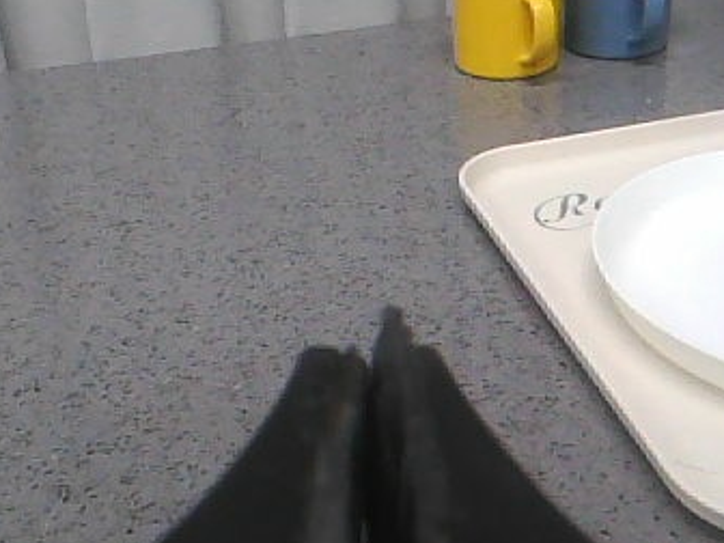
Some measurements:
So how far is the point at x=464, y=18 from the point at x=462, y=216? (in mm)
200
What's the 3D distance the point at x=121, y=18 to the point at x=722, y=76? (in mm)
398
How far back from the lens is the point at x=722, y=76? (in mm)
636
